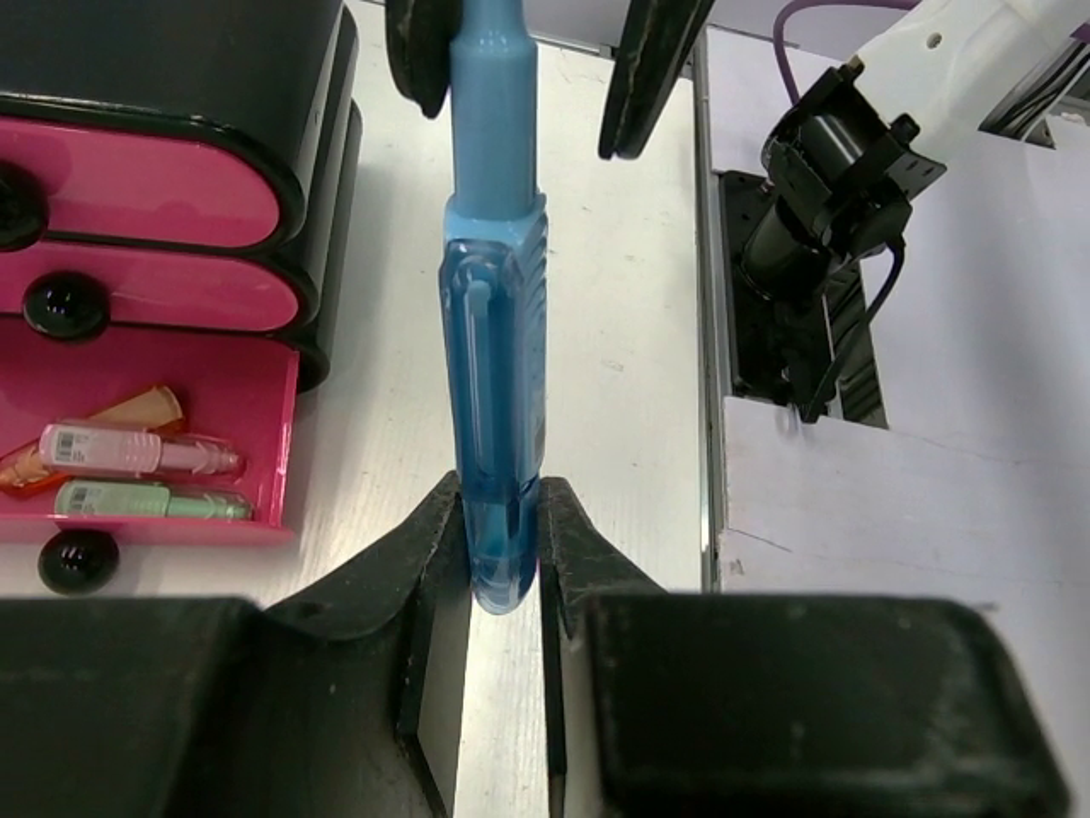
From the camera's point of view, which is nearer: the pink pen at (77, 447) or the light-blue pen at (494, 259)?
Closer: the light-blue pen
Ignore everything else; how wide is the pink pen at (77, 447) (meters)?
Something like 0.021 m.
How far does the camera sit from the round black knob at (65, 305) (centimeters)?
Estimated at 26.6 cm.
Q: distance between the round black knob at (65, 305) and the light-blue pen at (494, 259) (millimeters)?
That's roughly 260 mm.
